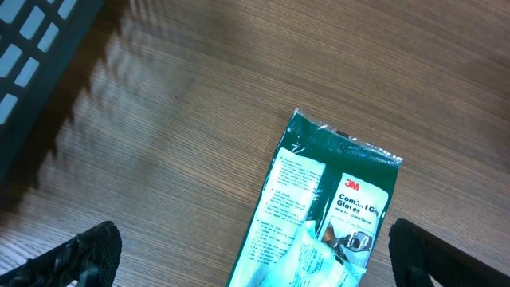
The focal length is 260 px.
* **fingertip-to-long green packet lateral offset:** Right by 3.0 inches.
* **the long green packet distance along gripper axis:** 5.9 inches.
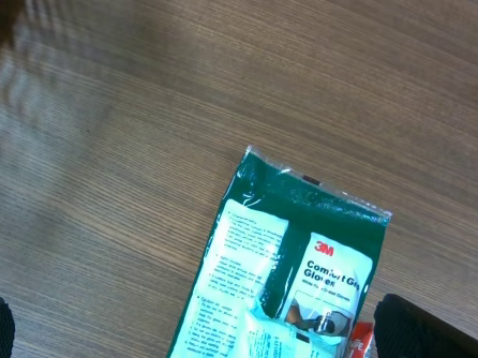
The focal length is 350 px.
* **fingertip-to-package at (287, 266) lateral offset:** Right by 2.8 inches.
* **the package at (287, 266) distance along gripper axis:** 5.7 inches.
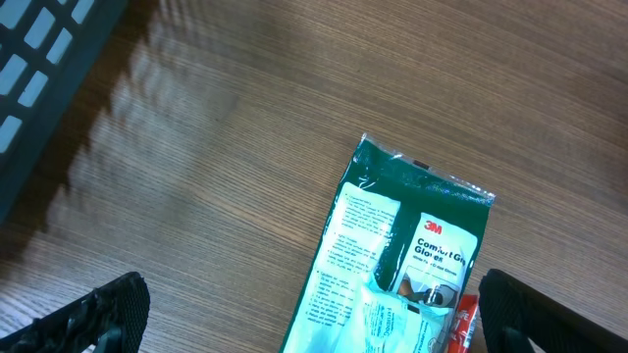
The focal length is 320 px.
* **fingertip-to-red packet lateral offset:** Right by 4.5 inches.
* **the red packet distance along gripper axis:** 3.8 inches.
